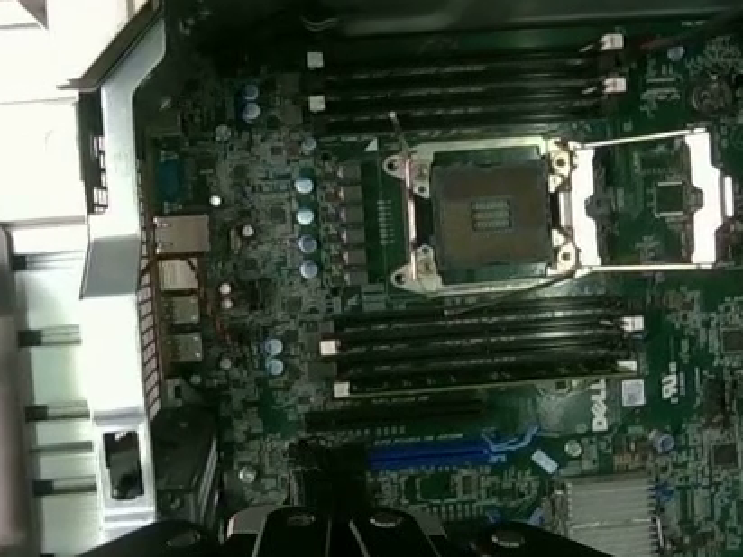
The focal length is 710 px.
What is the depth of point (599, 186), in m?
0.349
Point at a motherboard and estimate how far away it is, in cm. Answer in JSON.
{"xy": [462, 262], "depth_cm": 35.3}
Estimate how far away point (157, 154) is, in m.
0.343
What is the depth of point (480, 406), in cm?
35.3
